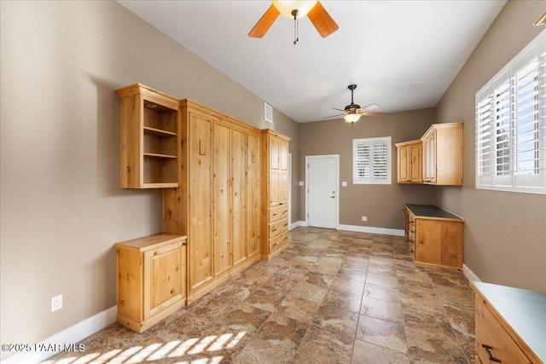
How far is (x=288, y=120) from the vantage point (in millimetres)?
6332

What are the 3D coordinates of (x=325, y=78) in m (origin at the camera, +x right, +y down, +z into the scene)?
(0.91, -1.80, 3.91)

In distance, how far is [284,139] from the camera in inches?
185

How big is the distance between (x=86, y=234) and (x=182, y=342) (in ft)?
4.25

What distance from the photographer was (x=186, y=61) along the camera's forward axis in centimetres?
308

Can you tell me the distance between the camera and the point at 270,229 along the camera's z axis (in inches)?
163

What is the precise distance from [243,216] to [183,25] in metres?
2.64

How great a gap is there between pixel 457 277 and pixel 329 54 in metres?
3.70

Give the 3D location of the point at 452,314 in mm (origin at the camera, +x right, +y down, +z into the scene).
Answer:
(1864, 1381, 2342)

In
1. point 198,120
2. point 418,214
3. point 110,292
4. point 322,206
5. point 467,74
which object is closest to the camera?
point 110,292

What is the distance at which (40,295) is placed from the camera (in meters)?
1.77

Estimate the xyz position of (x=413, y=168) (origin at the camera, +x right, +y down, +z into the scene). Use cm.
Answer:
(319, -31, 514)

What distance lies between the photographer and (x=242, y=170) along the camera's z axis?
3.62 meters

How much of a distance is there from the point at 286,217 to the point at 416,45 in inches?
139

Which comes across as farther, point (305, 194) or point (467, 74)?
point (305, 194)

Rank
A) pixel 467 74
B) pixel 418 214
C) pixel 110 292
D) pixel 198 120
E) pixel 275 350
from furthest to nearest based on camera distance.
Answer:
pixel 418 214, pixel 467 74, pixel 198 120, pixel 110 292, pixel 275 350

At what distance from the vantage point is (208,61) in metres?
3.42

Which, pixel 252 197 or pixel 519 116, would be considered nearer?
pixel 519 116

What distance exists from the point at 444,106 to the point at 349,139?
2223 mm

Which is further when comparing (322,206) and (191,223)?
(322,206)

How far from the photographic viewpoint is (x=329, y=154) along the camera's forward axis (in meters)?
6.54

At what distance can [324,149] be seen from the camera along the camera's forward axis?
6.62 metres

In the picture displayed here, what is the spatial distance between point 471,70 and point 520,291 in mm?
3267
